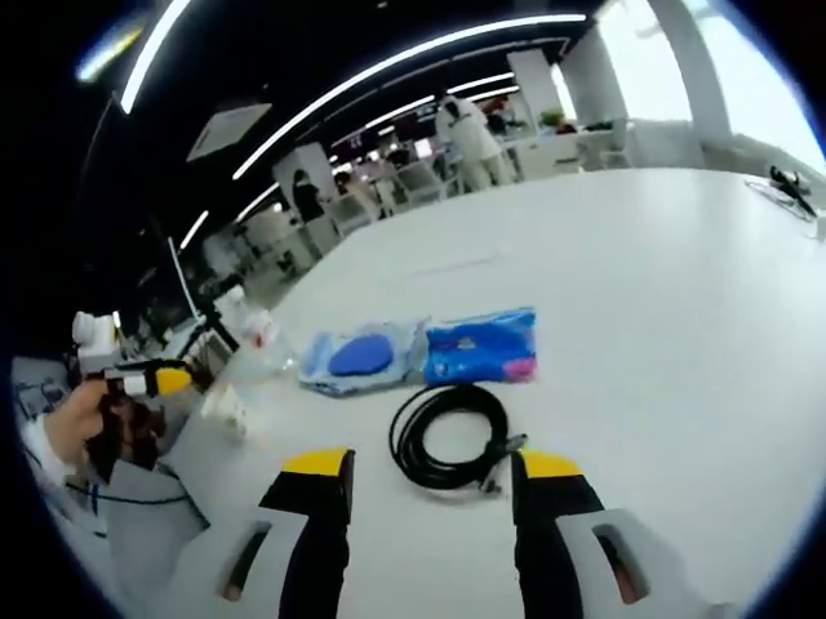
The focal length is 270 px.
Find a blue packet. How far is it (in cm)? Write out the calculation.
Pixel: (488, 347)
Opposite edges: (427, 348), (533, 343)
Size in the image = √((533 - 427)² + (348 - 343)²) = 106 px
Physical size ≈ 12.2 cm
Distance = focal length · physical size / size in the image = 270 · 12.2 / 106 = 31.1 cm
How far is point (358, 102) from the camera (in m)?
3.900
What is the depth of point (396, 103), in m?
4.023
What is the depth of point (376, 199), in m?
2.875
